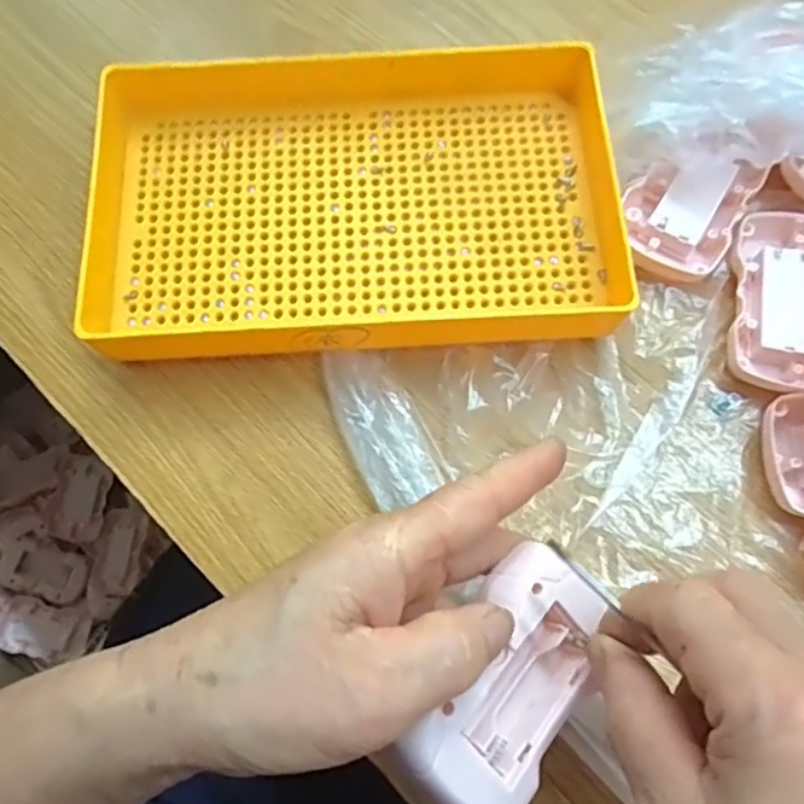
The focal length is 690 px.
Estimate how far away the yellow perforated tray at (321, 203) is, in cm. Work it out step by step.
Edges: (86, 217), (619, 188)
Physical size ≈ 26.5 cm
Size in pixels = √((619 - 86)² + (217 - 188)²) = 534 px
Distance from the camera = focal length · physical size / size in pixels = 690 · 26.5 / 534 = 34.2 cm
